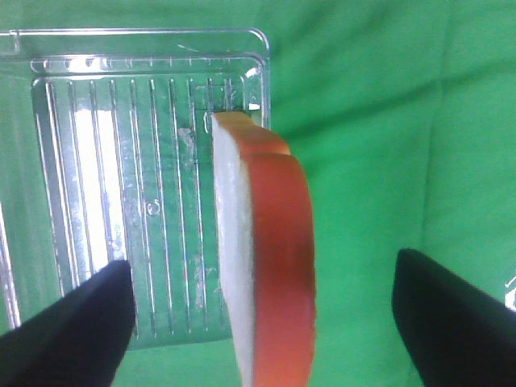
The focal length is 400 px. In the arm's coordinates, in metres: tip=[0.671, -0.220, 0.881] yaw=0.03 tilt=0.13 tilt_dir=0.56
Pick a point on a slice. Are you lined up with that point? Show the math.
Slice: at (264, 207)
Where the gripper would land: (258, 284)
Error right in the picture ~ 0.002 m
Error up in the picture ~ 0.023 m
Picture right, in the arm's axes = (cos(yaw), sin(yaw)) = (cos(0.03), sin(0.03)) = (1.000, 0.030)
Picture up, in the arm's axes = (-sin(yaw), cos(yaw)) = (-0.030, 1.000)
Move = error right * picture right + error up * picture up = 0.002 * (1.000, 0.030) + 0.023 * (-0.030, 1.000) = (0.001, 0.023) m
Target = tip + move = (0.671, -0.220) + (0.001, 0.023) = (0.672, -0.197) m
Distance to move = sqrt(0.001**2 + 0.023**2) = 0.023 m
Lined up (within 0.02 m)? 0.023 >= 0.02, so no
